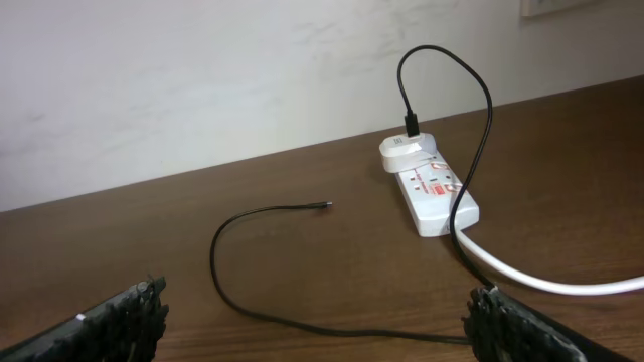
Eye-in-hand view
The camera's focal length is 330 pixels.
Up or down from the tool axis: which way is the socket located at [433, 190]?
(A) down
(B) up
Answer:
A
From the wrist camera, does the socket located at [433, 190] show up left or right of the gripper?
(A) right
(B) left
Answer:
A
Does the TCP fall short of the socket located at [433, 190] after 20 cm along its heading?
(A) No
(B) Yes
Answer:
B
